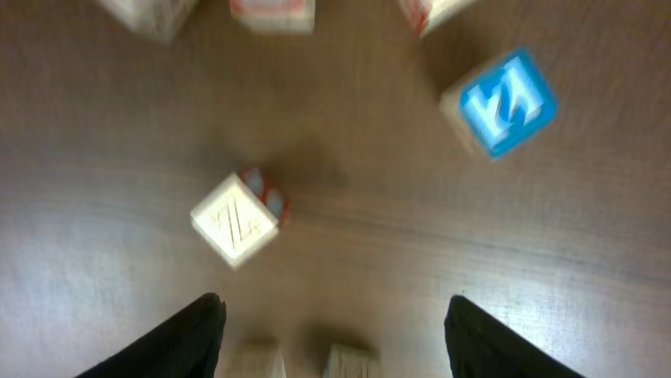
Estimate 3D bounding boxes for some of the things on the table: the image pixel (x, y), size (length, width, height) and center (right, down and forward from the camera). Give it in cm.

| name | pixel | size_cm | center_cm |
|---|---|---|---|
| wooden toy block | [499, 106] | [3.6, 3.2, 3.2] | [6.8, -3.6, 14.7] |
| wooden toy block | [246, 211] | [3.3, 3.2, 3.1] | [-4.4, 1.2, 16.7] |

